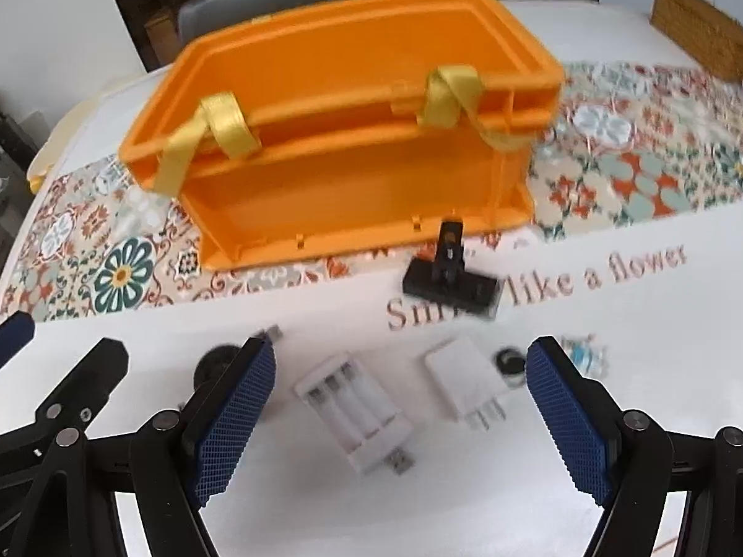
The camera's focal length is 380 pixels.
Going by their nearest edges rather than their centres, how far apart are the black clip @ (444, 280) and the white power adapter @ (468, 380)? 0.024 m
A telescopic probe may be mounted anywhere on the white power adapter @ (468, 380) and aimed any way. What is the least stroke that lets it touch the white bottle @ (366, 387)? 0.030 m
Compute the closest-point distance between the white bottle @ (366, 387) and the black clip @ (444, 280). 0.063 m
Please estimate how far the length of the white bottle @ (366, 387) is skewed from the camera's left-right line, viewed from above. 55 degrees
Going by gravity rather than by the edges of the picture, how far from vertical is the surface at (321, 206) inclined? 1 degree
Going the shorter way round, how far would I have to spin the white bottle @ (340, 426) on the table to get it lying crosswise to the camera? 53 degrees
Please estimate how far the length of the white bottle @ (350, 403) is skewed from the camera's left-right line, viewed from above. 54 degrees
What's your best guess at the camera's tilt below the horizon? 58 degrees
